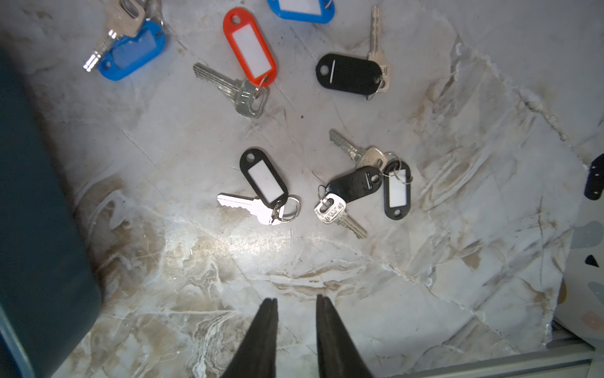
Operator: From the camera's view, the space between the black-tagged key at (347, 74) and the blue-tagged key at (131, 53) lies on which side of the black-tagged key at (347, 74), left or right?
1) right
2) left
Robot: 2) left
Operator: From the viewpoint of someone standing in front of the camera but facing away from the lens, on which side, right or left, does the blue-tagged key at (131, 53) sit relative to the red-tagged key at (242, 32)?
1) left
2) right
Robot: 1) left
